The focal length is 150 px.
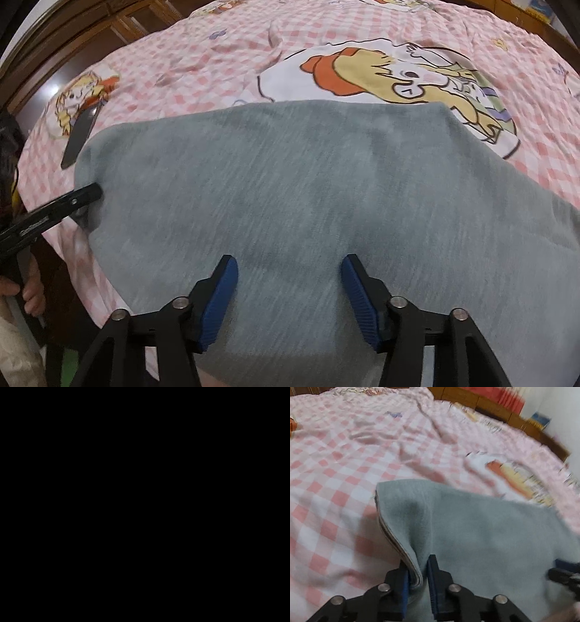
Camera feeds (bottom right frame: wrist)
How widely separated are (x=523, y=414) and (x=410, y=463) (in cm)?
324.7

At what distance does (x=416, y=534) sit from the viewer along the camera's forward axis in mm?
115

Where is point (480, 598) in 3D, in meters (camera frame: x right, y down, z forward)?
(0.027, 0.051, 0.070)

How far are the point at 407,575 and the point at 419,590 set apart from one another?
0.021 meters

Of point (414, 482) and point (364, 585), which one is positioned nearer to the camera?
point (364, 585)

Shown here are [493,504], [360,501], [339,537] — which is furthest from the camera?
[493,504]

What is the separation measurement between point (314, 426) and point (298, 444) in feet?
0.248

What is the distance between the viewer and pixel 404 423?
363 mm

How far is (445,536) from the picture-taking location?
14.7 cm

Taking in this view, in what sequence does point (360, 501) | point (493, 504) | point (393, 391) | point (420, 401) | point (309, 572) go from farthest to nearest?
1. point (393, 391)
2. point (420, 401)
3. point (493, 504)
4. point (360, 501)
5. point (309, 572)

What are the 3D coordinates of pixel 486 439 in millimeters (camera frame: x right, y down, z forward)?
(193, -241, 505)

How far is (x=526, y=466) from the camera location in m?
0.448

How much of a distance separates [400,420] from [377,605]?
422mm

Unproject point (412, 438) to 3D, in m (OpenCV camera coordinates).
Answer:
(-0.050, -0.162, 0.345)

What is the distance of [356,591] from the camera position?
0.099 metres

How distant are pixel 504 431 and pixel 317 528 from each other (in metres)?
0.876

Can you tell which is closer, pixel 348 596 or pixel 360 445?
pixel 348 596

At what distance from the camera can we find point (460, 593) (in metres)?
0.070

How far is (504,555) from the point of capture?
0.499 feet

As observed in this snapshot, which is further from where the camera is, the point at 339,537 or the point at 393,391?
the point at 393,391

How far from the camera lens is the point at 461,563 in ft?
0.453

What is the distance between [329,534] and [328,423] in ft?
1.002

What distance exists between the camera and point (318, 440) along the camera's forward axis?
210 mm
